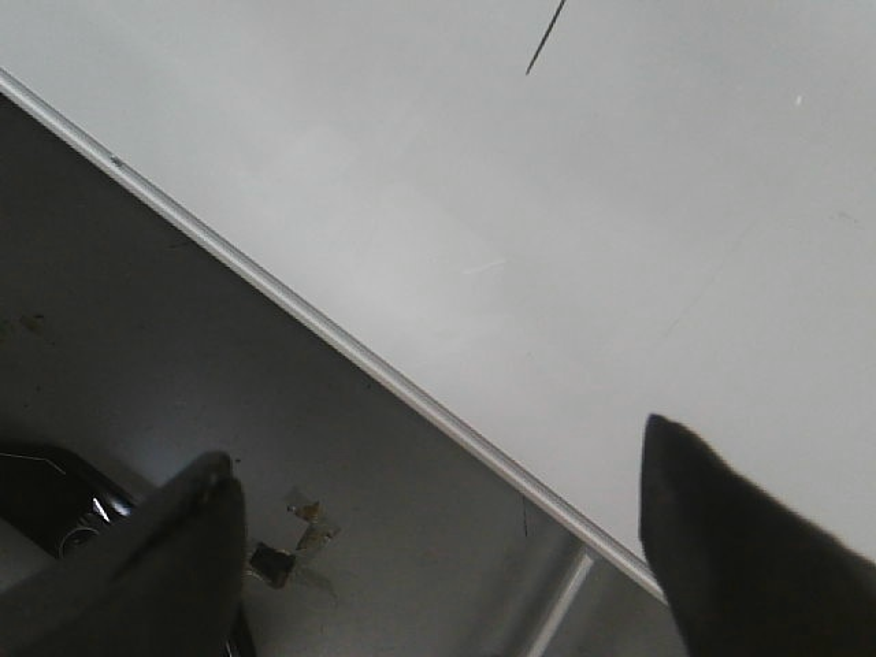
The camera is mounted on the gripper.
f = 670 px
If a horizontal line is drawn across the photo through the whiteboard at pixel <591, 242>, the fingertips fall below it.
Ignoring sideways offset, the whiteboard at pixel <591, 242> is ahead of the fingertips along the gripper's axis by 25.3 cm.
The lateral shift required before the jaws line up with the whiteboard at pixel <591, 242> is 7.9 cm to the right.
